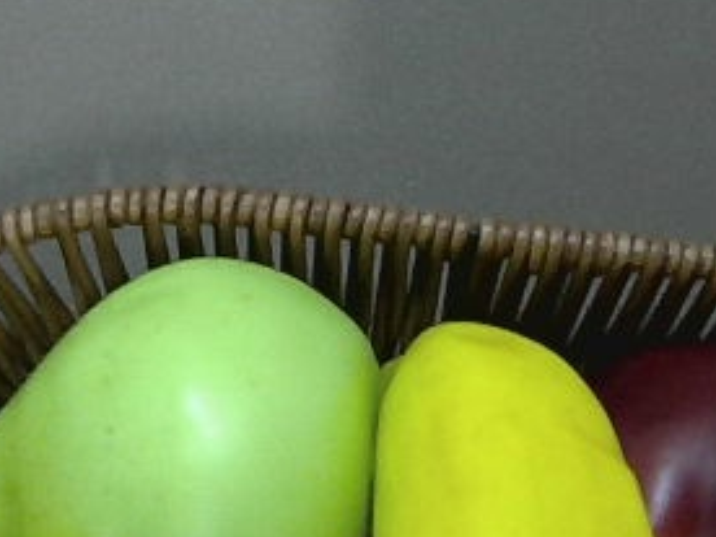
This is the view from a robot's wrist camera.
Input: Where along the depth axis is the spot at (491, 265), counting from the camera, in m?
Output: 0.216 m
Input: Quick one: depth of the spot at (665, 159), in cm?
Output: 26.2 cm
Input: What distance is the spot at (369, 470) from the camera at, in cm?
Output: 18.3 cm
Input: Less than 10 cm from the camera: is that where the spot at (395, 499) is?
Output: no
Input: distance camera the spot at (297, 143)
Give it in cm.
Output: 25.9 cm
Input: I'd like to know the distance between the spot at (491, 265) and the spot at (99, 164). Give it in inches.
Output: 3.6 in
